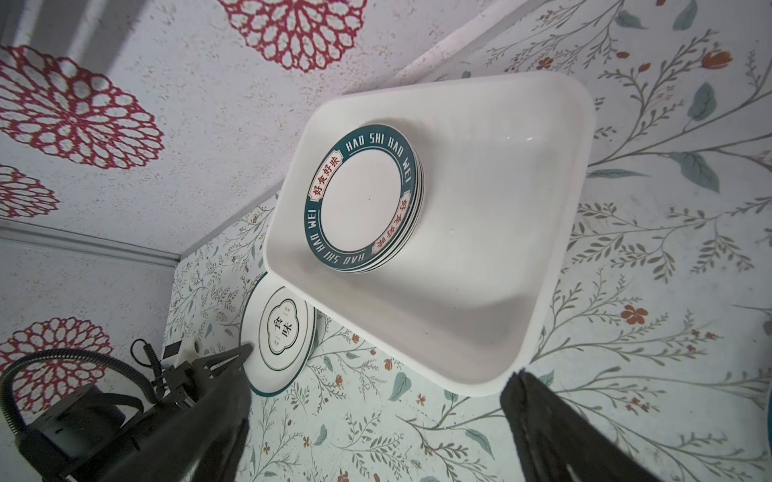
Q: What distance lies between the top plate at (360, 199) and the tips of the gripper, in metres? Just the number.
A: 0.271
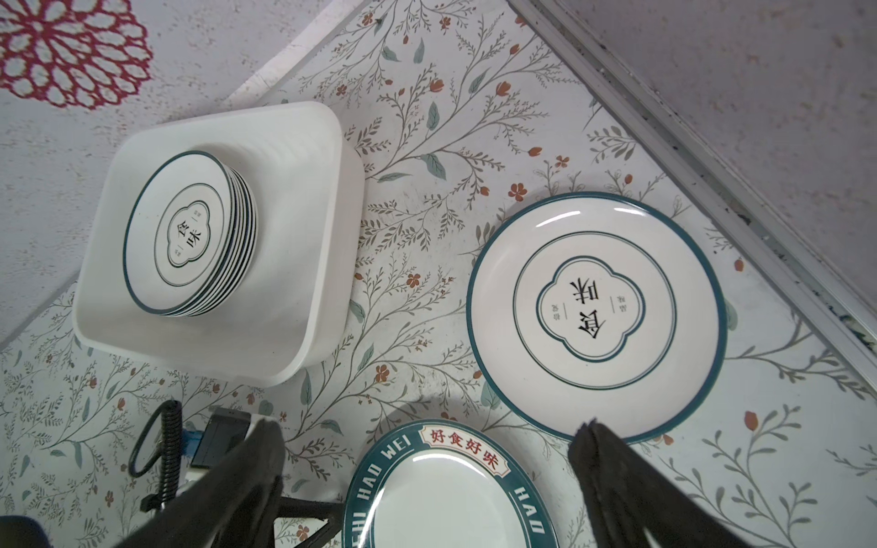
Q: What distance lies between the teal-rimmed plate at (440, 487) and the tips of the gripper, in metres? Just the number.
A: 0.213
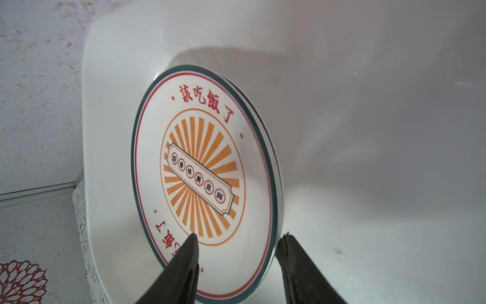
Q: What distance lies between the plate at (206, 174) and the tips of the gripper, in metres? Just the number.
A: 0.064
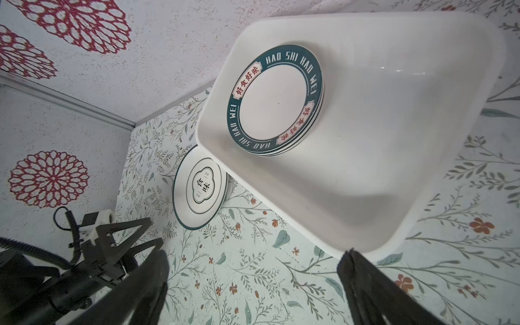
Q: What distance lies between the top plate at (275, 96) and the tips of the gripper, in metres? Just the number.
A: 0.266
